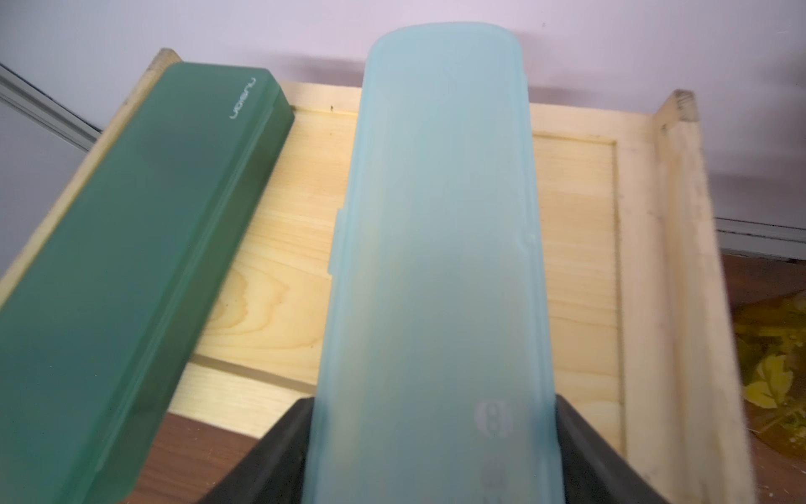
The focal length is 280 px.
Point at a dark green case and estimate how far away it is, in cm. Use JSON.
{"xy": [105, 310], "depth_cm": 11.8}
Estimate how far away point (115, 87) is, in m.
0.34
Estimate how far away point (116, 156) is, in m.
0.15
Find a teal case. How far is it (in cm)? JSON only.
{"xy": [432, 426], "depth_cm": 9.0}
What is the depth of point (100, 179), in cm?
14.6
